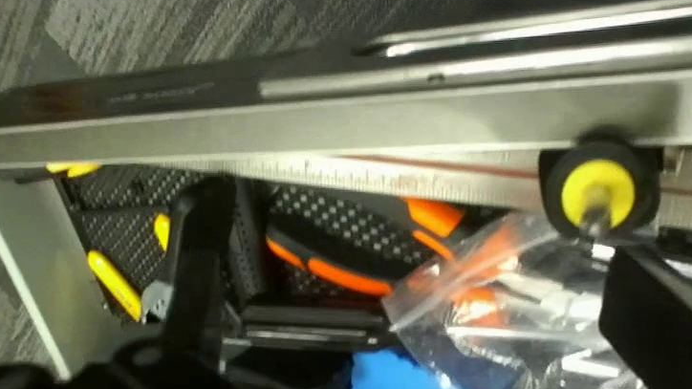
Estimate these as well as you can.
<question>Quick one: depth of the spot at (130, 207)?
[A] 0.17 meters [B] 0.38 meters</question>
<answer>B</answer>
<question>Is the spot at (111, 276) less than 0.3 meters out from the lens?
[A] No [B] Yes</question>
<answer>A</answer>
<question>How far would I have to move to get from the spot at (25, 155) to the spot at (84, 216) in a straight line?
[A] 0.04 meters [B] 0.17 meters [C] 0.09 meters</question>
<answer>C</answer>
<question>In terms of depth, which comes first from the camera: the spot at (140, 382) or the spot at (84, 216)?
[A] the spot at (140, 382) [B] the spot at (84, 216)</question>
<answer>A</answer>
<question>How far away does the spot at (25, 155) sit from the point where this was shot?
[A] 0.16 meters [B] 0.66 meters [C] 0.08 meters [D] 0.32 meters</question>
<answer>D</answer>
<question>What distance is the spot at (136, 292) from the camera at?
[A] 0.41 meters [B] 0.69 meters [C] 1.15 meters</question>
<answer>A</answer>
